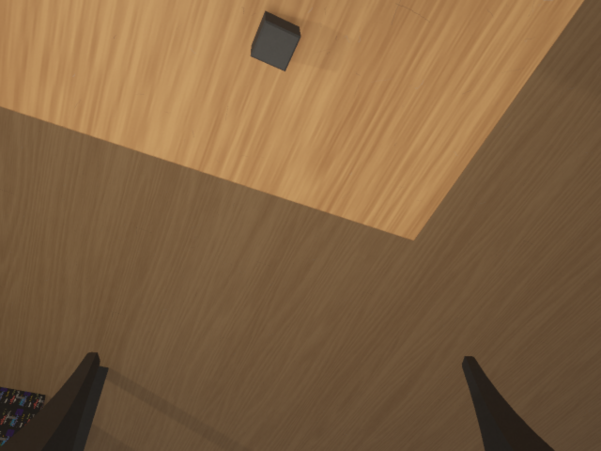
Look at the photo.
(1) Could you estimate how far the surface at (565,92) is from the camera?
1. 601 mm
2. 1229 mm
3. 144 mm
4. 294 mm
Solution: 2. 1229 mm
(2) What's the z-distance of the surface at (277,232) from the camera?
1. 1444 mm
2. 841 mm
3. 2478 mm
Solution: 1. 1444 mm
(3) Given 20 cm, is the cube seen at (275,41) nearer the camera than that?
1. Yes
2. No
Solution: 2. No
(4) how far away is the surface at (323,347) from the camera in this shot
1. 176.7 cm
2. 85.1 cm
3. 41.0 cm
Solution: 1. 176.7 cm
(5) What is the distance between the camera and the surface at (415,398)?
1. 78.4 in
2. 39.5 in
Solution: 1. 78.4 in
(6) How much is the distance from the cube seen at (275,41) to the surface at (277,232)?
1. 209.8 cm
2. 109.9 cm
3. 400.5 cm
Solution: 2. 109.9 cm
